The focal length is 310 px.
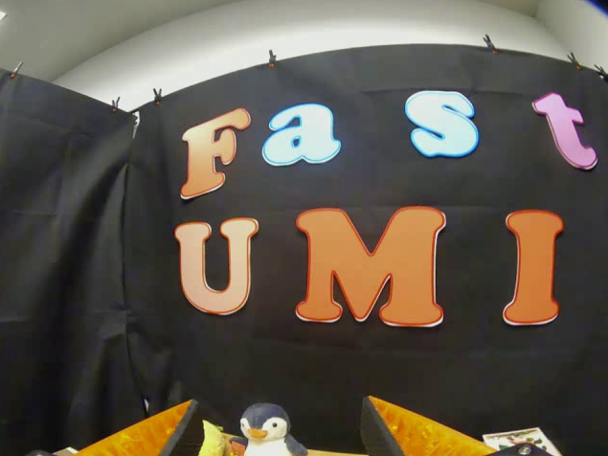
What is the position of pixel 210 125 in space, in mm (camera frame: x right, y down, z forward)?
(-339, -451, 1092)

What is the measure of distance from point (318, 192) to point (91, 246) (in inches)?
34.73

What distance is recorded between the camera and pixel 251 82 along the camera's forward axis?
1.073 meters

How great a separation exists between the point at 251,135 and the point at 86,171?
2.376 ft

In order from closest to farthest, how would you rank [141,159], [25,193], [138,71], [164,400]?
1. [25,193]
2. [164,400]
3. [141,159]
4. [138,71]

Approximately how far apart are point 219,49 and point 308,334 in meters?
1.529

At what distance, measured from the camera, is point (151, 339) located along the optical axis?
985 mm

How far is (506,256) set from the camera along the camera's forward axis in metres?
0.630

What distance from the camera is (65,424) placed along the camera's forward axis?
64.5cm

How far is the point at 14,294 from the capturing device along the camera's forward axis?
0.671 meters

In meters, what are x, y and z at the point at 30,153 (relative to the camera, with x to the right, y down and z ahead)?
(-1.009, -0.387, 0.823)

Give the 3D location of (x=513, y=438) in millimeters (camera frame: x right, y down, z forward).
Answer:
(489, 494, 418)

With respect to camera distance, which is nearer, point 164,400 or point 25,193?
point 25,193

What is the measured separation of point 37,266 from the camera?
2.565 ft

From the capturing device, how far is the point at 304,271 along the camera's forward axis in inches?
31.87

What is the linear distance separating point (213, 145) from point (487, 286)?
3.228ft

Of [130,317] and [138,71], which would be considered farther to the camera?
[138,71]

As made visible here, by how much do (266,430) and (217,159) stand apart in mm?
936

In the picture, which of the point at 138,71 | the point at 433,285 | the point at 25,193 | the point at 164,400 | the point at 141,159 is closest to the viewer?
the point at 433,285

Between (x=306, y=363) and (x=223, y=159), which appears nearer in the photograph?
(x=306, y=363)

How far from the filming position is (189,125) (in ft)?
3.797

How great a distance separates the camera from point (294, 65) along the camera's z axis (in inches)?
39.68

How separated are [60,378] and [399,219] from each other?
1222 mm
